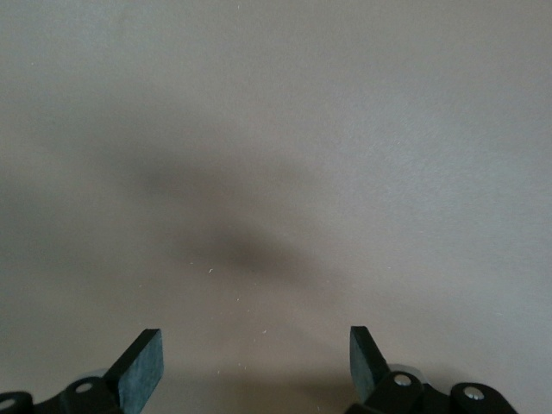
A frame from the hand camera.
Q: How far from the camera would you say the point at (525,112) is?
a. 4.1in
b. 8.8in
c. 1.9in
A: b.
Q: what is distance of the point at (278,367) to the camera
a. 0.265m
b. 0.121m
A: a.
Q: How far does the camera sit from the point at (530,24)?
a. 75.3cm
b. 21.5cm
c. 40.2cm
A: b.
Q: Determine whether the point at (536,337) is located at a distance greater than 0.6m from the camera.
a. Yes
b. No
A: b.
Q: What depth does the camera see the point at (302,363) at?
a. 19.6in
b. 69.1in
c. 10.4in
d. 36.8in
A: c.
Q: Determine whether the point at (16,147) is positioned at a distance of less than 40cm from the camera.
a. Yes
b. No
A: a.
